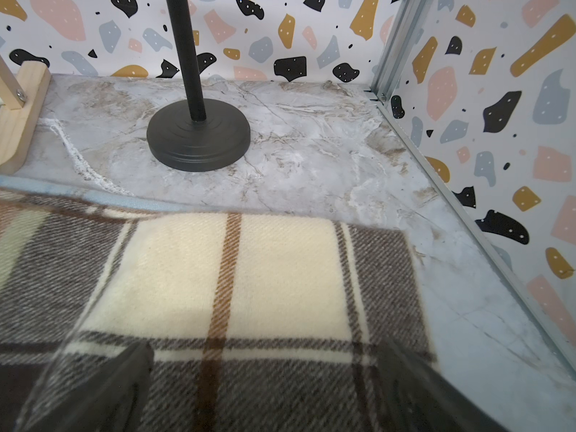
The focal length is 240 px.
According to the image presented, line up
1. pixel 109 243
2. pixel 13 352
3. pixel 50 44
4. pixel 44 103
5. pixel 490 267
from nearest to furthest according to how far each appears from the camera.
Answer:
pixel 13 352 < pixel 109 243 < pixel 490 267 < pixel 44 103 < pixel 50 44

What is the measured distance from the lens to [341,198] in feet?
0.79

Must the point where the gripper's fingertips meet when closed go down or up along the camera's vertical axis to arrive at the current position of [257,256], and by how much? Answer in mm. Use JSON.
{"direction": "up", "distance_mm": 29}

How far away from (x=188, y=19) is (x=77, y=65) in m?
0.30

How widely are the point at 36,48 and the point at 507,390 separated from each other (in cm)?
61.9

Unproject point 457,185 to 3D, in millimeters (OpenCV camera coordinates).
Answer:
(218, -37, 337)

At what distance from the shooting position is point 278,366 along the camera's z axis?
0.11 meters

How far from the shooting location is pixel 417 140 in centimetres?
39.2

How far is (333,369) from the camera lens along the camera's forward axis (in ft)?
0.36

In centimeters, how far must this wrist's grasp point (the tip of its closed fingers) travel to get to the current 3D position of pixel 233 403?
2.6

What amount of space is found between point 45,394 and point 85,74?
0.44 meters

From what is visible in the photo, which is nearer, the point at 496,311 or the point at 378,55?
the point at 496,311

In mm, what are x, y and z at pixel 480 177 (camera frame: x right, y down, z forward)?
(228, -43, 312)

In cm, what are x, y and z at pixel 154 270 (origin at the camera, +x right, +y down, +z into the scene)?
(-7.2, 2.7, 12.4)

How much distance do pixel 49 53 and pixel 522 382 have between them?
617mm

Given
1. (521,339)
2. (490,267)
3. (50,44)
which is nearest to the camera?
(521,339)

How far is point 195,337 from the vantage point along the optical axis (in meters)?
0.11

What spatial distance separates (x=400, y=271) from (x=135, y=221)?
168 millimetres

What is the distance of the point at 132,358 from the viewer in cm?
7.9

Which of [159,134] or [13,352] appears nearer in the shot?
[13,352]

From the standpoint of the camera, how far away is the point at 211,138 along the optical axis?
0.786 feet

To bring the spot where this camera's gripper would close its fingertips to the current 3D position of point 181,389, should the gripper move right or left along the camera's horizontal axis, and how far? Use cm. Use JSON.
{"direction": "left", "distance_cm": 3.6}

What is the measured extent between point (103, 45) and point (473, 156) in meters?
0.53

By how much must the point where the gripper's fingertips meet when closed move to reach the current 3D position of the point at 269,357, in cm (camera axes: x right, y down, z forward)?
(-0.1, 0.9, 1.3)

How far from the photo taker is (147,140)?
0.25 meters

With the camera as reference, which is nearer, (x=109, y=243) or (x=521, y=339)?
(x=109, y=243)

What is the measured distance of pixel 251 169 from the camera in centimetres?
24.6
